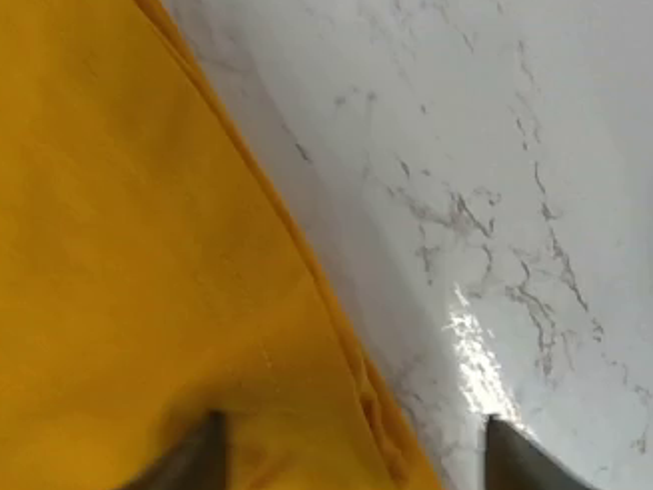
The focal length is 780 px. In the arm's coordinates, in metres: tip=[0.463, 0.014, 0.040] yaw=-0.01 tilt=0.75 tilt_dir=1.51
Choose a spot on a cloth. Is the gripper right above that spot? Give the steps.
Cloth: pixel (16, 257)
Where the gripper would land: (353, 428)
Error right in the picture ≈ -0.064 m
Error up in the picture ≈ 0.035 m
Picture right, in the arm's axes = (cos(yaw), sin(yaw)) = (cos(-0.01), sin(-0.01)) = (1.000, -0.010)
Picture up, in the arm's axes = (-sin(yaw), cos(yaw)) = (0.010, 1.000)
Move = error right * picture right + error up * picture up = -0.064 * (1.000, -0.010) + 0.035 * (0.010, 1.000) = (-0.064, 0.036) m
Target = tip + move = (0.463, 0.014) + (-0.064, 0.036) = (0.399, 0.050) m
Distance to move = sqrt((-0.064)^2 + 0.036^2) = 0.073 m
Lined up (within 0.02 m)? 0.073 >= 0.02, so no
